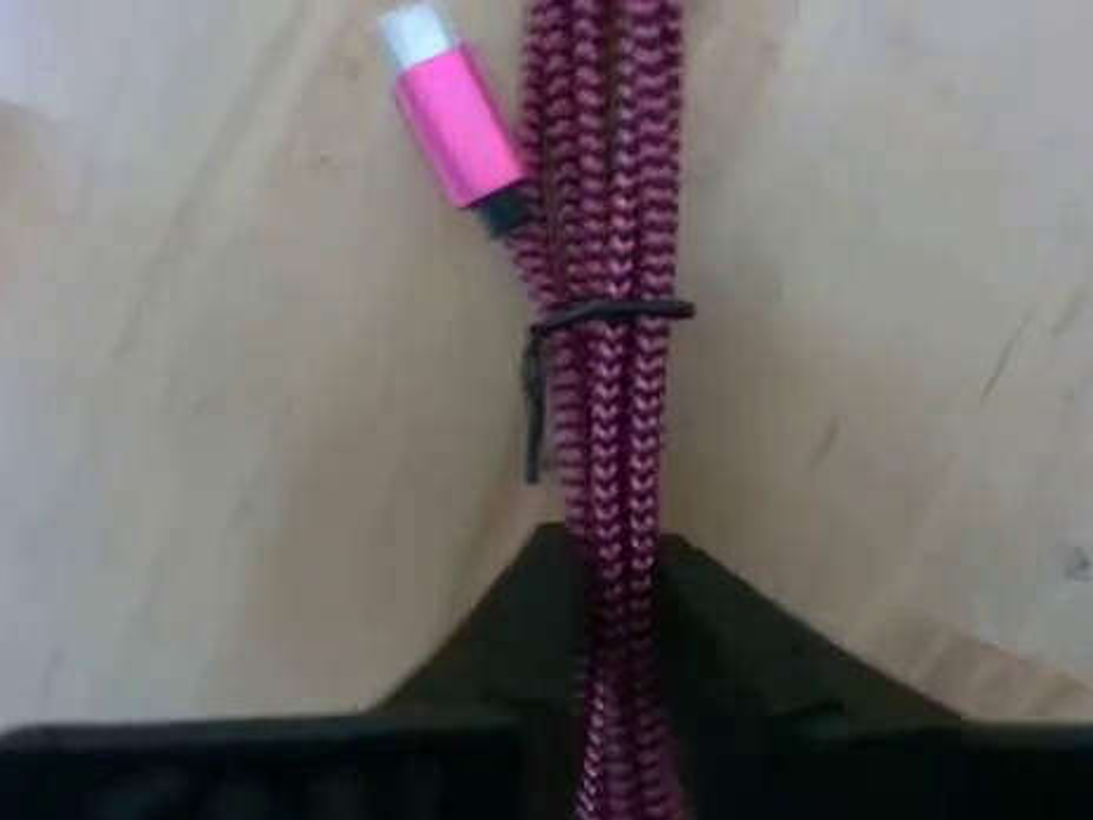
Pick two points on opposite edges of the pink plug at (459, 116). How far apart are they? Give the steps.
Actual span ≈ 1.0 cm
Edges: (416, 137), (492, 101)
Apparent span = sqrt((492 - 416)^2 + (137 - 101)^2) = 84 px
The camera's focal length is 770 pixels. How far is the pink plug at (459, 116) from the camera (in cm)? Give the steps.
Distance = focal length * actual span / apparent span = 770 * 1.0 / 84 = 9.2 cm
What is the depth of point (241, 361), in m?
0.11
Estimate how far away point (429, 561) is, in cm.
11.0
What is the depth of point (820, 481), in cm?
10.6
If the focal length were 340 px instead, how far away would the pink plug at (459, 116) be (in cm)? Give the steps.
Distance = focal length * actual span / apparent span = 340 * 1.0 / 84 = 4.0 cm
